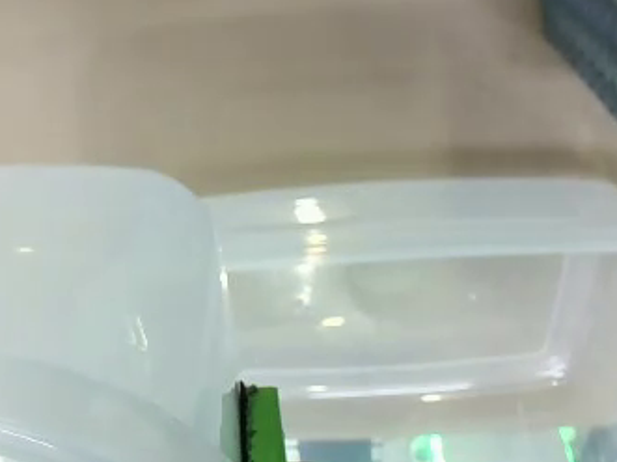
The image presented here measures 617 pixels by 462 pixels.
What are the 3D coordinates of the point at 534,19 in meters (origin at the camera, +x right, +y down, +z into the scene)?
(0.121, -0.112, 0.337)

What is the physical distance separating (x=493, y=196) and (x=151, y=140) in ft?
0.609

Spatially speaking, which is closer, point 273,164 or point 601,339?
point 273,164

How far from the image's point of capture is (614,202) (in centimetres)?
34.4

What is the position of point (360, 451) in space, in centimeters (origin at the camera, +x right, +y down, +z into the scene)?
(4.1, 16.4, 48.9)

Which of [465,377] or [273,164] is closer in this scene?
[273,164]

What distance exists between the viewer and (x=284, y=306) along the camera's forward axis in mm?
425

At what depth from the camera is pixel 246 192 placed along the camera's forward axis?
0.382 meters

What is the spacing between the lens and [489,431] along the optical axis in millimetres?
491

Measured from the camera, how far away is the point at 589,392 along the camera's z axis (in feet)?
1.575

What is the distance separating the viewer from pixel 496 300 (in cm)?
43.1

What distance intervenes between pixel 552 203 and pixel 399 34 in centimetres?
11.6

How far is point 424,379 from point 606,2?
297mm

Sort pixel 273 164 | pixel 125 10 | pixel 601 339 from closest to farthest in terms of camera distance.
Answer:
pixel 125 10, pixel 273 164, pixel 601 339

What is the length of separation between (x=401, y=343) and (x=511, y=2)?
0.750 ft

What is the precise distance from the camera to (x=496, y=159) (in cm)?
37.9

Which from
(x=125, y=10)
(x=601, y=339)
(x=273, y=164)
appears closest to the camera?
(x=125, y=10)

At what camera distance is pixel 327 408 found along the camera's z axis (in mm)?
475

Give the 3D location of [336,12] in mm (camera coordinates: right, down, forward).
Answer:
(16, -110, 331)

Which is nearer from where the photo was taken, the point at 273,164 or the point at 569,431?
the point at 273,164

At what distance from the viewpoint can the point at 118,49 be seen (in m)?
0.334

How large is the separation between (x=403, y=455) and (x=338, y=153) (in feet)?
0.798

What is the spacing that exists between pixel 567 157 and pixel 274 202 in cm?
17.3
